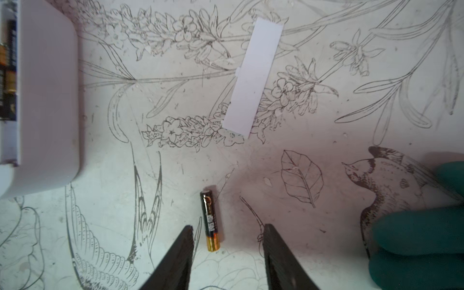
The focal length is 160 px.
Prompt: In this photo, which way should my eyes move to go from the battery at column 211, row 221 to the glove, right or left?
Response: right

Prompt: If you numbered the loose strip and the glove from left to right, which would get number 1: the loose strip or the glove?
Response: the loose strip

